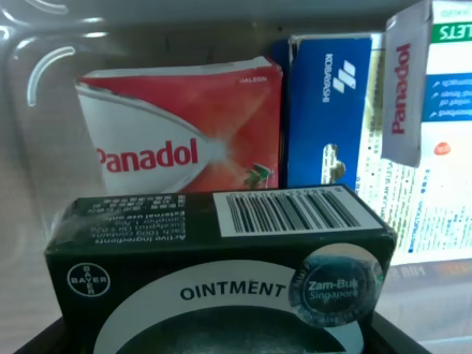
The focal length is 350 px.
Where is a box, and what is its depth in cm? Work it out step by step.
Pixel: (219, 284)
Edge pixels: (54, 285), (381, 285)
Apparent size = 381 - 54 = 327 px
True size: about 5.8 cm
Distance = focal length * true size / apparent size = 350 * 5.8 / 327 = 6.2 cm
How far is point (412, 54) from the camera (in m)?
0.11
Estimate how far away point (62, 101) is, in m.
0.15
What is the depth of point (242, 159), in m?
0.12
